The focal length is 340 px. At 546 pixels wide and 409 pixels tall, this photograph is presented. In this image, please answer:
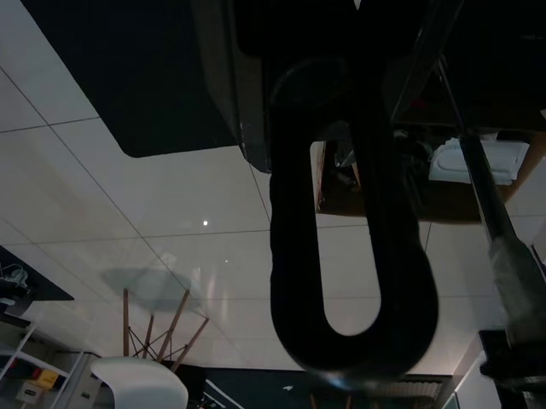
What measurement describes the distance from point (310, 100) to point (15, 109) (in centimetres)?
111.8

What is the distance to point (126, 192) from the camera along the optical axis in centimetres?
110.9

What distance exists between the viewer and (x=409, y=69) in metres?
0.065

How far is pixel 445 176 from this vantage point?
81.4cm

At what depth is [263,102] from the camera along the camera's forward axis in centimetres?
6.4

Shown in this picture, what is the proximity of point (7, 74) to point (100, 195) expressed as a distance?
418 millimetres

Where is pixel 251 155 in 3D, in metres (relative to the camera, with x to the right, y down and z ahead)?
(-0.006, -0.012, 0.076)

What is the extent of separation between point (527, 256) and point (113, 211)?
1199mm

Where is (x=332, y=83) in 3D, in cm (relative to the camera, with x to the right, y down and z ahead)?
(1.0, -2.3, 6.3)

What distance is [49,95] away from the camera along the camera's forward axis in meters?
0.864

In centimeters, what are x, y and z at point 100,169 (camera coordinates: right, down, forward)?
(-54.3, -11.6, 104.0)

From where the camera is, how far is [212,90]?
6.5 centimetres

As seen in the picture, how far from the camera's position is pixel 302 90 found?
0.206 ft

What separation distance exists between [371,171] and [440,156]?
82.5 cm

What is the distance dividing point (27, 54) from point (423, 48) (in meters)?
1.002

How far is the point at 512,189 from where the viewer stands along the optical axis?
817 millimetres

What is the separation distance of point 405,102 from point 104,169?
1.120 meters

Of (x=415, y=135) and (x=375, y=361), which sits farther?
(x=415, y=135)

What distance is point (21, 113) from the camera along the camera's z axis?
909mm
